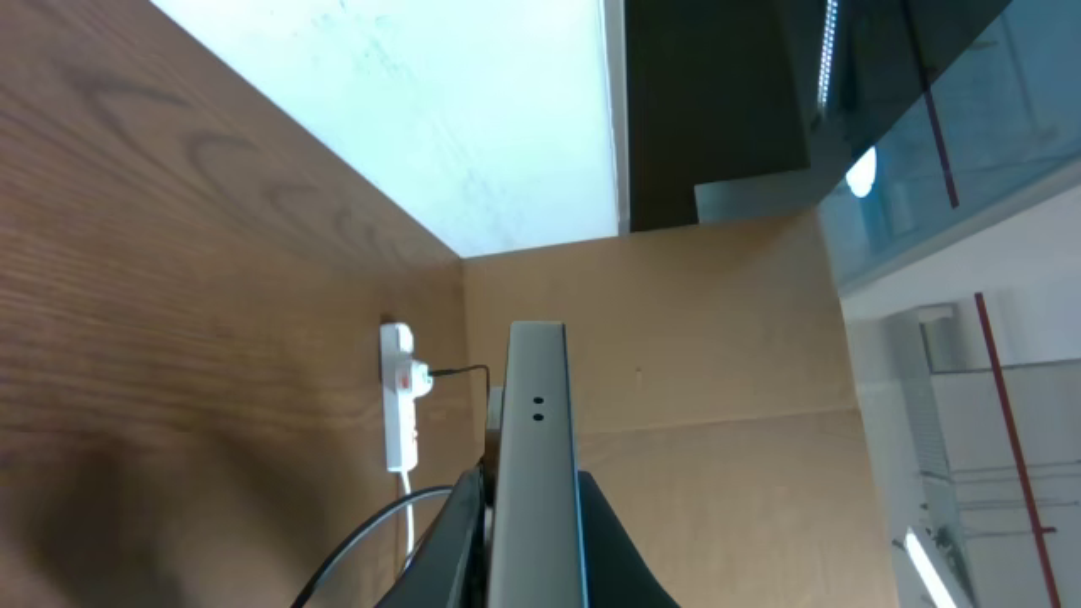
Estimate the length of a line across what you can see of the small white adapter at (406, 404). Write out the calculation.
Actual size ≈ 21.0 cm
Opposite edges: (406, 325), (406, 472)
Size in the image = 472 − 325 = 147 px
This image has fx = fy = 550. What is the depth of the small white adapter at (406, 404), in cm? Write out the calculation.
Distance from the camera = focal length × actual size / size in the image = 550 × 21.0 / 147 = 78.6 cm
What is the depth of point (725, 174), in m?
1.070
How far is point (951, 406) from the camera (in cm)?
294.9
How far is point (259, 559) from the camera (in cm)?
48.2
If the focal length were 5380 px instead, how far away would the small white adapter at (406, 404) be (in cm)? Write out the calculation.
Distance from the camera = focal length × actual size / size in the image = 5380 × 21.0 / 147 = 768.6 cm
